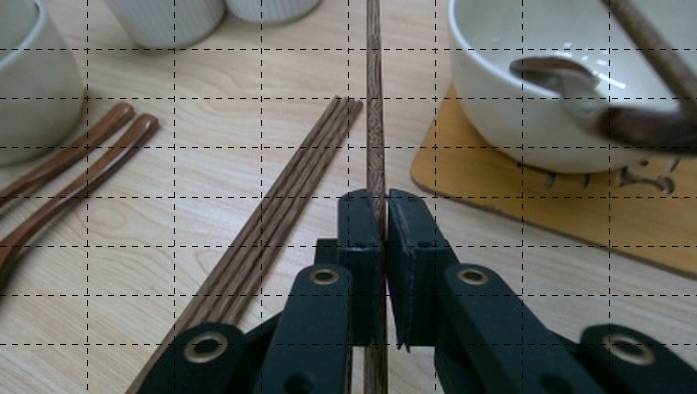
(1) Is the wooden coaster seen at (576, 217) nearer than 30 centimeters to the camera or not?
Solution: yes
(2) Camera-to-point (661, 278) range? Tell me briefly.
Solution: Point (661, 278) sits 14.9 centimeters from the camera.
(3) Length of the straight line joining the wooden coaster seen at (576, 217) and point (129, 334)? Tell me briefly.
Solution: The 3D distance between the wooden coaster seen at (576, 217) and point (129, 334) comes to 21.5 centimeters.
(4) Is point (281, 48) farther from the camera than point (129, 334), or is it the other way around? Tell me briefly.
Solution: Comparing how far point (281, 48) and point (129, 334) are from the camera, the farther is point (281, 48).
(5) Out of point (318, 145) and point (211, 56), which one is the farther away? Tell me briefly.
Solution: Ranking point (318, 145) and point (211, 56) by depth, the farther comes out as point (211, 56).
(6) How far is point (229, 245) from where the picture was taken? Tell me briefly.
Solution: The range from the camera to point (229, 245) is 18.3 centimeters.
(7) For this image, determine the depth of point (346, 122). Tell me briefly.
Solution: The distance between the lens and point (346, 122) is 21.6 centimeters.
